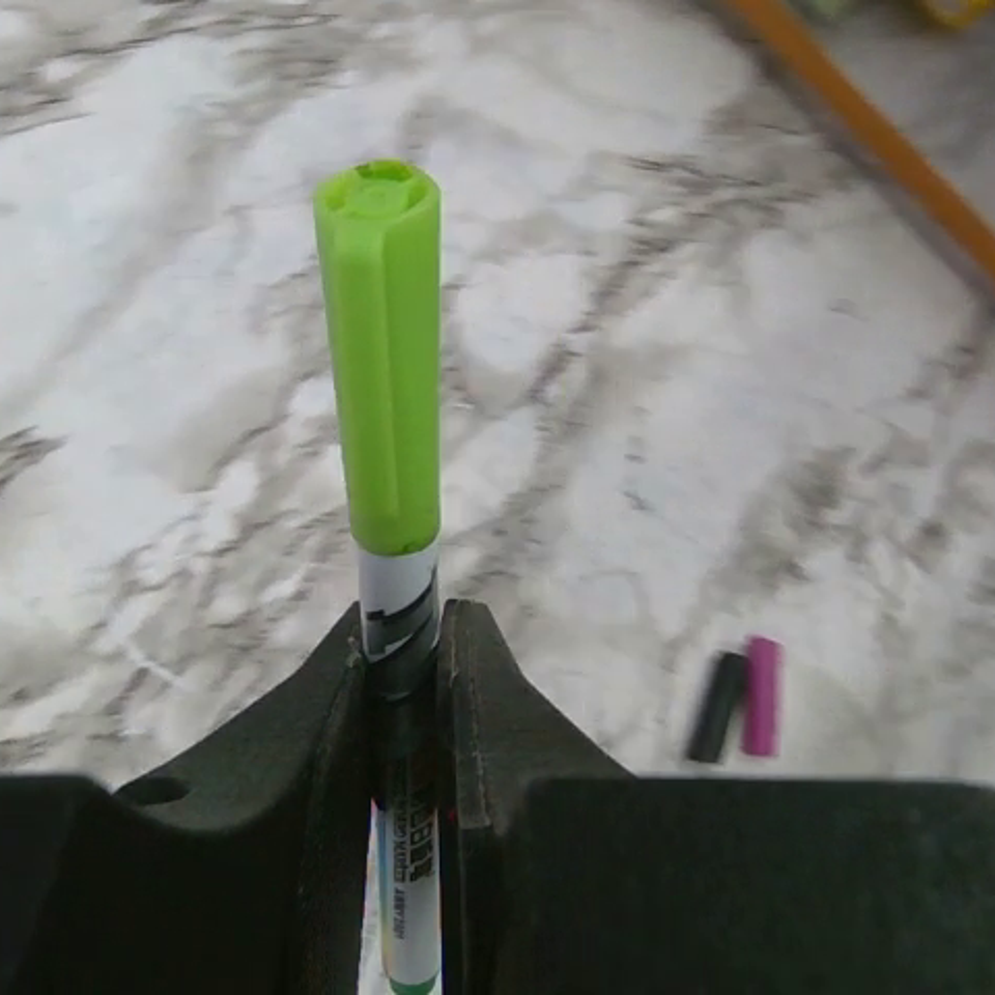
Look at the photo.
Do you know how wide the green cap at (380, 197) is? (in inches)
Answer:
0.4 inches
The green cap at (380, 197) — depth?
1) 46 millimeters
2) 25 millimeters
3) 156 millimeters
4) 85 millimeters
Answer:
4
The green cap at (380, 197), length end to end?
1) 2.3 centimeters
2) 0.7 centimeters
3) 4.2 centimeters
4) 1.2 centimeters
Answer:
3
